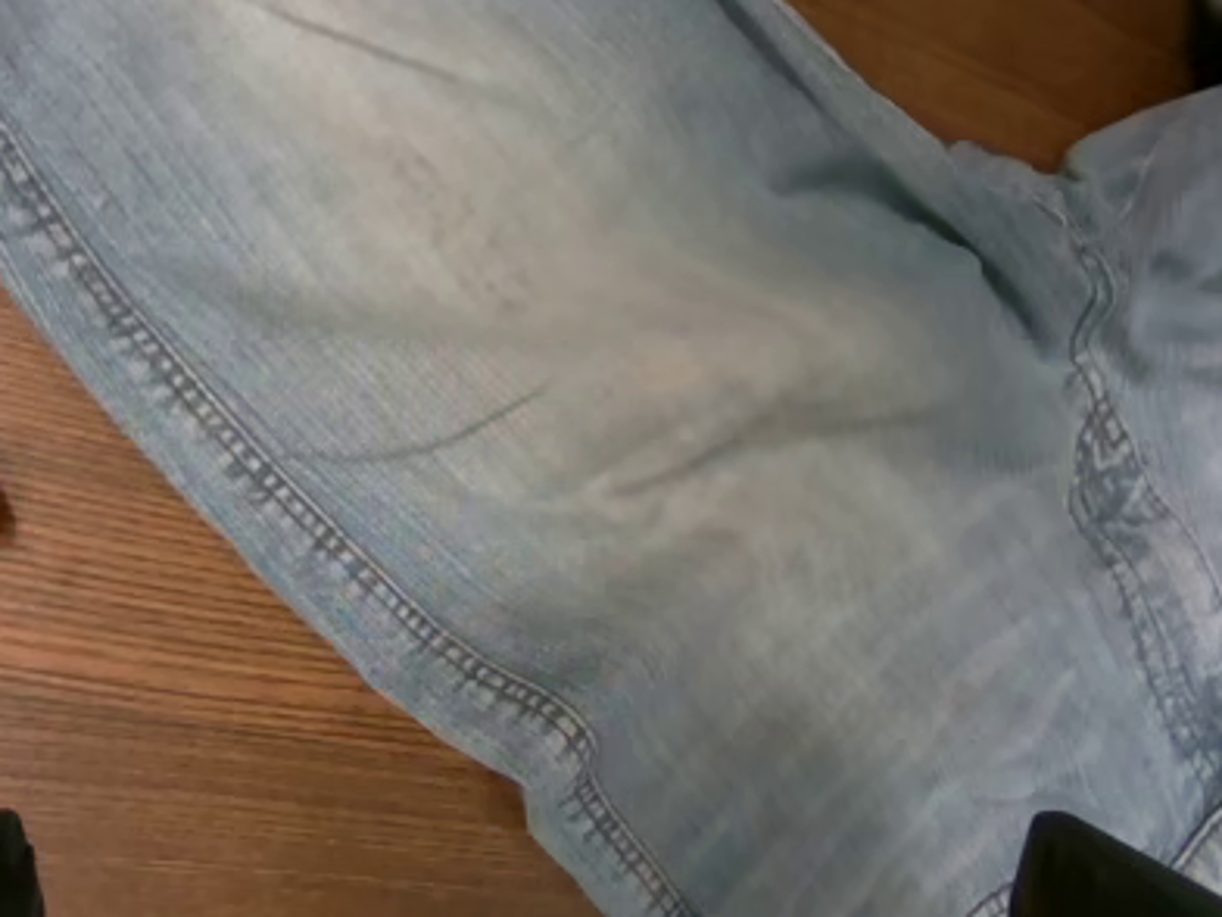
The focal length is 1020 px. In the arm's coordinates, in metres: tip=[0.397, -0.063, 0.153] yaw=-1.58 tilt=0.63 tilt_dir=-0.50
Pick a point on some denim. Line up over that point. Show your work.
Denim: pixel (771, 441)
Going straight down, the gripper lands at: (311, 696)
Gap right in the picture ≈ 0.132 m
Gap up in the picture ≈ 0.072 m
Picture right, in the arm's axes = (cos(yaw), sin(yaw)) = (cos(-1.58), sin(-1.58)) = (-0.009, -1.000)
Picture up, in the arm's axes = (-sin(yaw), cos(yaw)) = (1.000, -0.009)
Move = gap right × picture right + gap up × picture up = 0.132 × (-0.009, -1.000) + 0.072 × (1.000, -0.009) = (0.071, -0.133) m
Target = tip + move = (0.397, -0.063) + (0.071, -0.133) = (0.468, -0.196) m
Distance to move = √(0.071² + (-0.133)²) = 0.151 m
Lined up already (within 0.02 m)? 0.151 ≥ 0.02, so no
